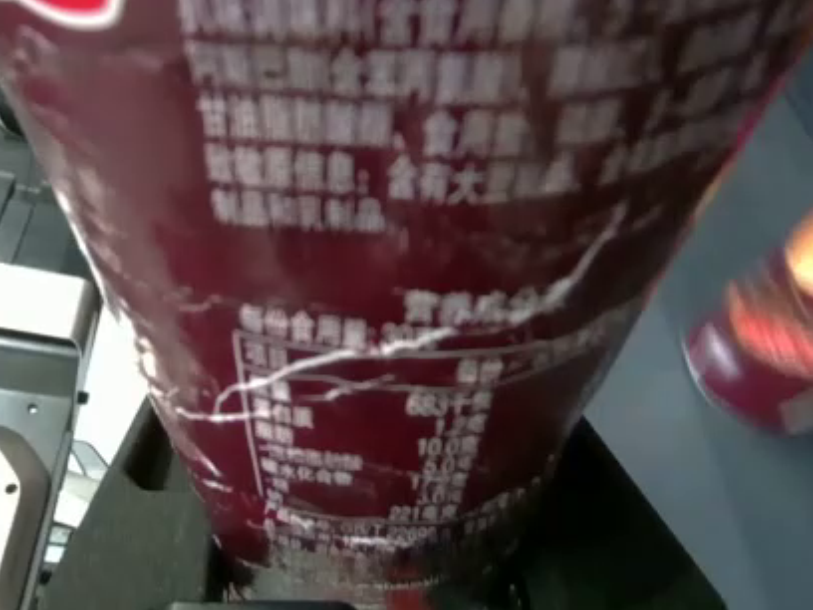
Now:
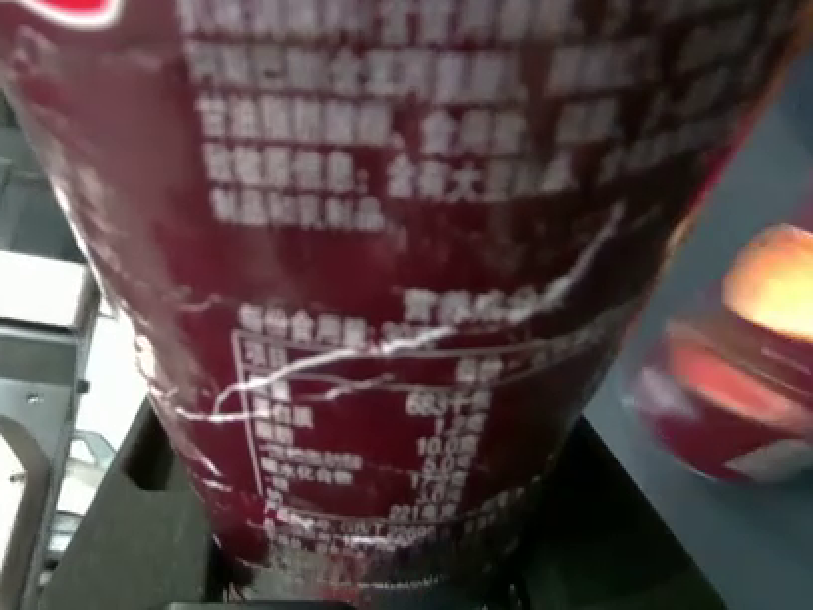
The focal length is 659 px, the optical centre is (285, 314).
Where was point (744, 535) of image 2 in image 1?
[790, 477]
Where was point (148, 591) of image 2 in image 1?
on the gripper
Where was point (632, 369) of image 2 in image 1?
[686, 337]
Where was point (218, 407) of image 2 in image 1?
on the gripper
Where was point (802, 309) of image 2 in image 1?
out of view
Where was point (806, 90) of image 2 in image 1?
out of view
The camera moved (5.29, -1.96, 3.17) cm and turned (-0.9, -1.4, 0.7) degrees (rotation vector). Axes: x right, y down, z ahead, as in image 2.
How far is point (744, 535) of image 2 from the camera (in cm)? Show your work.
In image 1: (790, 477)
Lens distortion: small
With the camera's turn undone = (790, 477) rotated by (0.9, 1.4, -0.7) degrees = (816, 463)
Parallax in x = 816 - 744 = 72 px
Pixels from centre = 816 - 285 = 531 px
Depth = (focal length · move right - pixels from centre · move ahead) / parallax = (659 · 5.29 - 531 · 3.17) / 72 = (3486.11 - 1683.27) / 72 = 1802.84 / 72 = 25.0 cm
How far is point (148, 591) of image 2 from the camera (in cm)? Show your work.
In image 1: it moves with the camera, so can't triangulate
Depth by eye ≈ 7.2 cm
